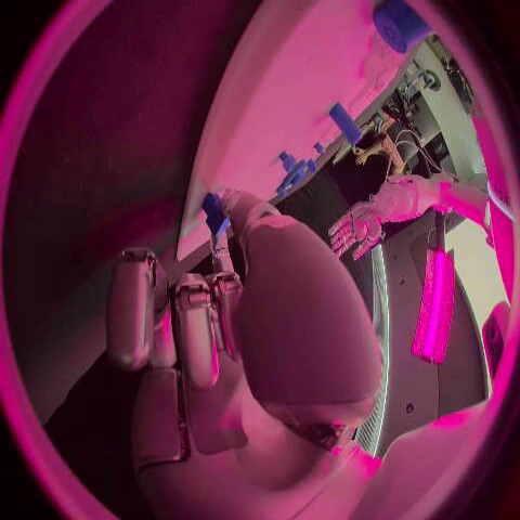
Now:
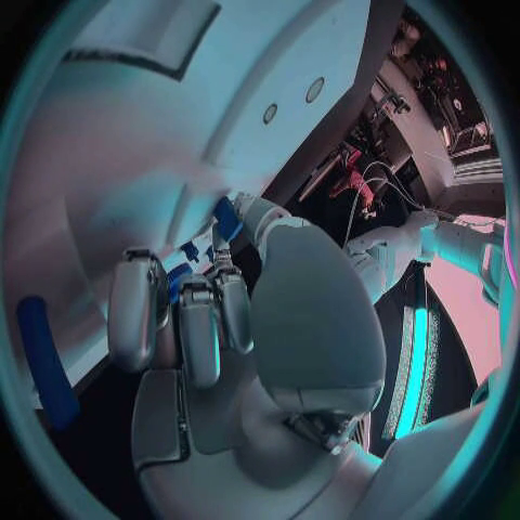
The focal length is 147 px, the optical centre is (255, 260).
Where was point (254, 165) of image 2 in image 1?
[353, 114]
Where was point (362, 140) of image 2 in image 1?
[395, 110]
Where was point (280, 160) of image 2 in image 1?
[356, 115]
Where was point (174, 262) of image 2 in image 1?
[306, 154]
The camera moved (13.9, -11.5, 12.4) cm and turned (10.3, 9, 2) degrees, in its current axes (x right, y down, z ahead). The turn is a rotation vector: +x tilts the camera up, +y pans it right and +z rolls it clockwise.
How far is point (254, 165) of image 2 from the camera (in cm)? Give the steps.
Same point in image 1: (353, 114)
Lens distortion: too large to triangulate
Depth by eye ≈ 11.8 cm
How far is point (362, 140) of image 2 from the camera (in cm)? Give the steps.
Same point in image 1: (395, 110)
Lens distortion: too large to triangulate
Depth by eye ≈ 37.3 cm
